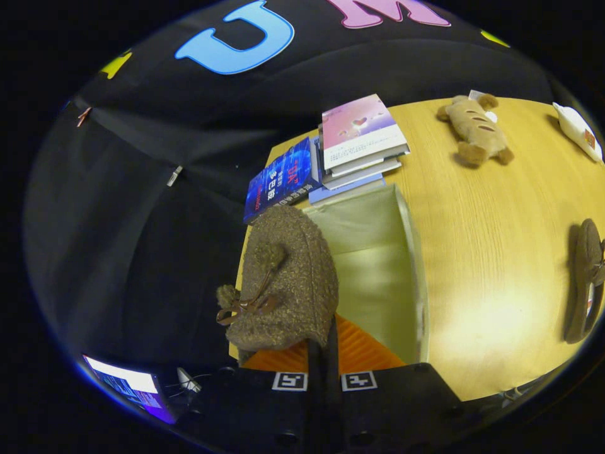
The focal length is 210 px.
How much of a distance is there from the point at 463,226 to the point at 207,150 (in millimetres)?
986

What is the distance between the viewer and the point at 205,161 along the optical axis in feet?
2.860

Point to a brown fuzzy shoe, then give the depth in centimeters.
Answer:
(285, 284), 11.9 centimeters

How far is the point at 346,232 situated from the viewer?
28.2cm

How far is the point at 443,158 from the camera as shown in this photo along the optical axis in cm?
33.0

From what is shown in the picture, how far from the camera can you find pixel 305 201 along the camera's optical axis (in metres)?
0.486

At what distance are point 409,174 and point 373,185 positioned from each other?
0.083 m

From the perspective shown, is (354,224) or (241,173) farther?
(241,173)

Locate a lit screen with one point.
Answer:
(128, 386)

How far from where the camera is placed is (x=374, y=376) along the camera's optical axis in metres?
0.058

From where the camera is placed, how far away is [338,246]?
0.328 m

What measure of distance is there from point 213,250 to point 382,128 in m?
0.876

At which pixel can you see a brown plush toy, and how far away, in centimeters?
[476,128], 23.7 centimeters

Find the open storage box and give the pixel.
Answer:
(414, 265)

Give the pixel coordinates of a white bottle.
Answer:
(576, 132)

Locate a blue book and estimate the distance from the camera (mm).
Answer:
(282, 180), 509 mm

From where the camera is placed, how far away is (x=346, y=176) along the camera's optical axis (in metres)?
0.381

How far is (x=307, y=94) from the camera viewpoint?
1.769 feet

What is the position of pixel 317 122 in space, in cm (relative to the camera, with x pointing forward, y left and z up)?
(65.7, -4.2, 43.5)

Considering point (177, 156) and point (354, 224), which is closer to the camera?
point (354, 224)

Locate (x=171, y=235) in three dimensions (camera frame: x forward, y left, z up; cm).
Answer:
(78.1, 58.2, -3.5)

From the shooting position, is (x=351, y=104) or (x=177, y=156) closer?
(x=351, y=104)

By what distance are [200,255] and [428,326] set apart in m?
0.904
